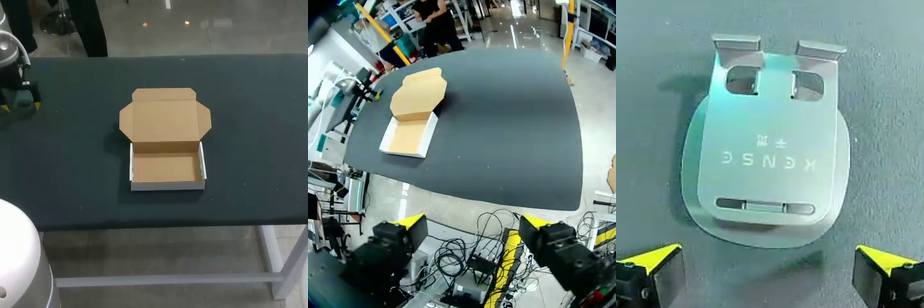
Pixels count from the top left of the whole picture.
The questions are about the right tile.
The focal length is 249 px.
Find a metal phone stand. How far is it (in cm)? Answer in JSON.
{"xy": [765, 162], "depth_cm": 10.4}
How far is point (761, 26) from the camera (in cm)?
12.9
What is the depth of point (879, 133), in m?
0.126
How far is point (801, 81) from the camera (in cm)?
12.2
